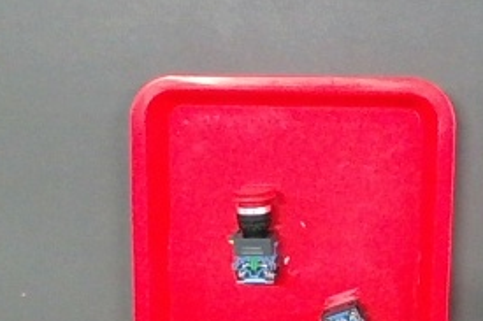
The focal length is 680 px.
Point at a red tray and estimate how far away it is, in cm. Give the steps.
Pixel: (355, 153)
Opposite edges: (136, 275), (448, 275)
Apparent size = 448 − 136 = 312 px
Real size ≈ 26.8 cm
Depth = focal length × real size / apparent size = 680 × 26.8 / 312 = 58.4 cm
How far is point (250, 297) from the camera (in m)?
0.599
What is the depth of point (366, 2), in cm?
55.7
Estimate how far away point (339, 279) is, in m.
0.588
